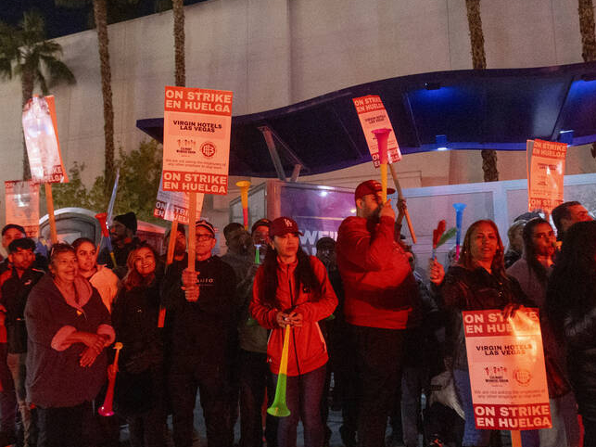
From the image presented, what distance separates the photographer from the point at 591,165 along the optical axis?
1645cm

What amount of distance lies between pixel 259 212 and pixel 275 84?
13.1 m

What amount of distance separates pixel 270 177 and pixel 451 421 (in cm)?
813

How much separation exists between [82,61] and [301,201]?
21.7 meters

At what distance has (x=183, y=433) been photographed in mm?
4264

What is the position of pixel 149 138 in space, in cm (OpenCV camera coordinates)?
(-673, -378, 2293)

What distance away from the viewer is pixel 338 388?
5.08 m

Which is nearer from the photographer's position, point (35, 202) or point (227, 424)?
point (227, 424)

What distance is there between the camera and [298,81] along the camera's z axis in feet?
69.6

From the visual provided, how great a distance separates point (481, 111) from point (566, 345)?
589 cm

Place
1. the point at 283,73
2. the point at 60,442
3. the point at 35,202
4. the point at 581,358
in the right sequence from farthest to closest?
1. the point at 283,73
2. the point at 35,202
3. the point at 60,442
4. the point at 581,358

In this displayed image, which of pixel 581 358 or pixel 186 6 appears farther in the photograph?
pixel 186 6

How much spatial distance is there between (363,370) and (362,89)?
16.2 feet

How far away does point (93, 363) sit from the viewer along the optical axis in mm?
3897

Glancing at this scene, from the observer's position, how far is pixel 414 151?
403 inches

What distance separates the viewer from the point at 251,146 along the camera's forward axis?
9870 mm

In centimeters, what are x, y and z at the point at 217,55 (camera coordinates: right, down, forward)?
(-358, -736, 2270)

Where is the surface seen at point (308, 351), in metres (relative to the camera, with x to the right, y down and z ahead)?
(0.07, 0.96, 3.70)

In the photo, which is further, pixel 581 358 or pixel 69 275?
pixel 69 275

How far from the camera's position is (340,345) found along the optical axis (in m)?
4.55

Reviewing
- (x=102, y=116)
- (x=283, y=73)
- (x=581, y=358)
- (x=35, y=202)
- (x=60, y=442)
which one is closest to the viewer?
(x=581, y=358)

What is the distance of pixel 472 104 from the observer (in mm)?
8209

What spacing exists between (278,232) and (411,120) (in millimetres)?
5501
